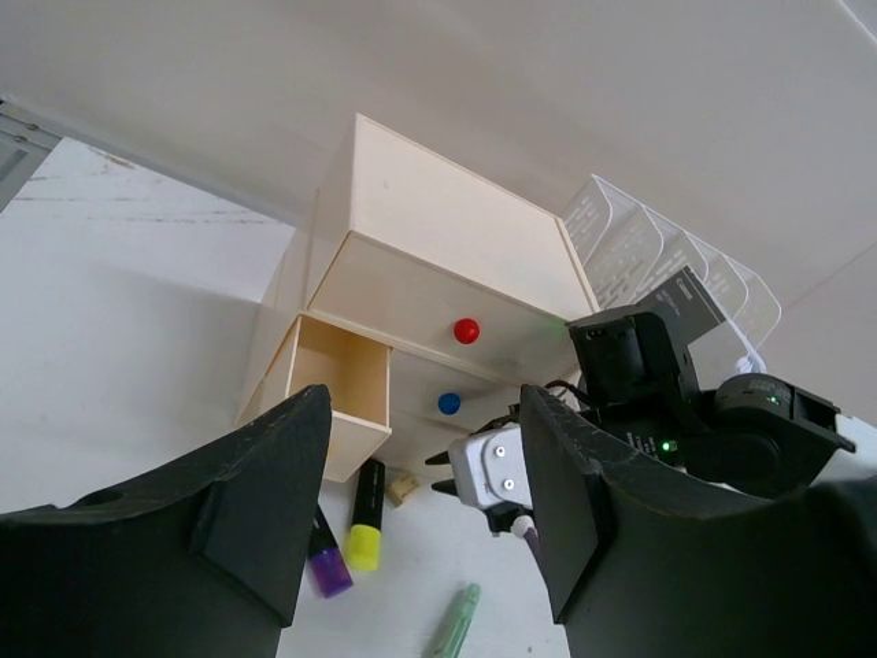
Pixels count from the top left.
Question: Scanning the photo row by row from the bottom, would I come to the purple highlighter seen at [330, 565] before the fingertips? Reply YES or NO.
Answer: YES.

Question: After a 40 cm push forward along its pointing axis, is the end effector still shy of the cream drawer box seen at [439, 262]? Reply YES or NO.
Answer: NO

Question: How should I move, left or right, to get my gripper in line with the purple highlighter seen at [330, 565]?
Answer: Going by the photo, left.

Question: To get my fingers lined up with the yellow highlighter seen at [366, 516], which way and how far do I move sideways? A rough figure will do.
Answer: Best guess: 6 cm to the left.

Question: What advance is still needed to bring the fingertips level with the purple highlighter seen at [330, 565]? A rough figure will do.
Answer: 4 cm or so.

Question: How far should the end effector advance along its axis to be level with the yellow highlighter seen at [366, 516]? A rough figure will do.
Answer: 9 cm ahead.

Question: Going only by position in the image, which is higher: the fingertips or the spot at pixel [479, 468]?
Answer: In the image, the fingertips appear higher than the spot at pixel [479, 468].

